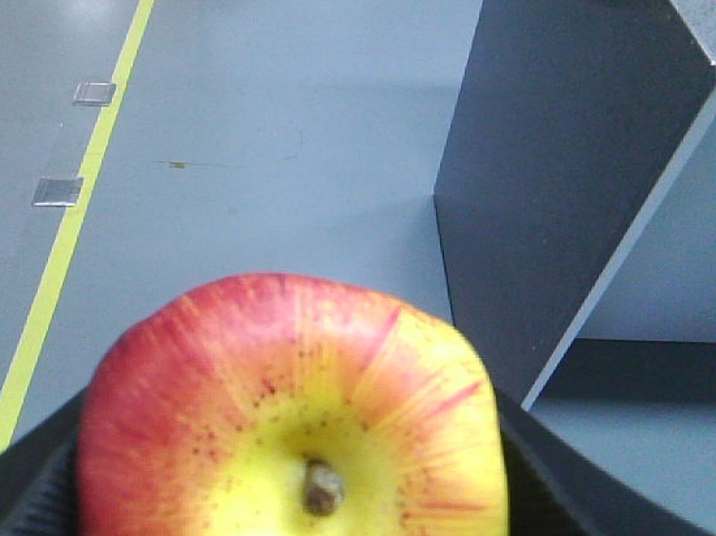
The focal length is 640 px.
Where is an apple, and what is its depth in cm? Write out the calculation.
Pixel: (289, 432)
Endpoints: (78, 435), (499, 435)
Apparent span = 499 − 78 = 421 px
Real span ≈ 6.4 cm
Distance from the camera = focal length × real span / apparent span = 640 × 6.4 / 421 = 9.7 cm
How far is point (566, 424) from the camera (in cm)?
133.6
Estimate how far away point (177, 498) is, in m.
0.091
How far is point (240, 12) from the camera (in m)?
2.370
